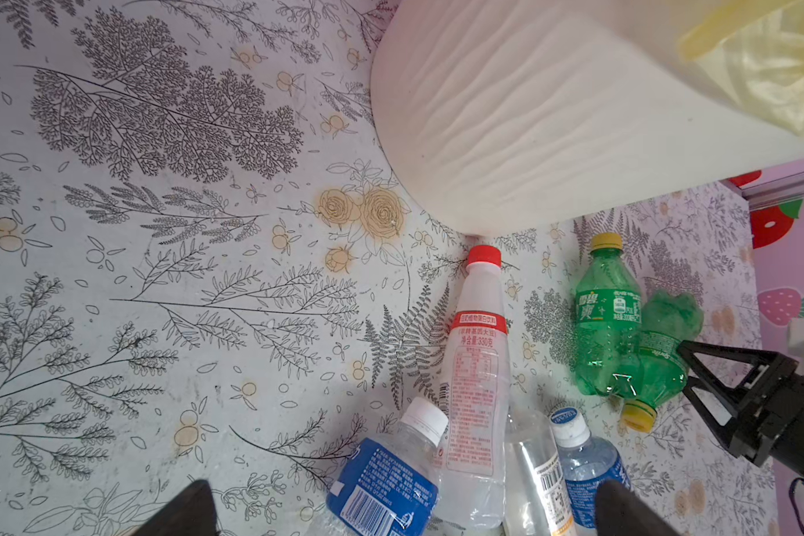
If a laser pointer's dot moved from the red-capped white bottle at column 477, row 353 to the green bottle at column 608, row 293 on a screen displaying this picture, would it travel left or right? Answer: Right.
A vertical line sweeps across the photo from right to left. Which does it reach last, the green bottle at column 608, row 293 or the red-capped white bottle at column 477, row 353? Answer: The red-capped white bottle.
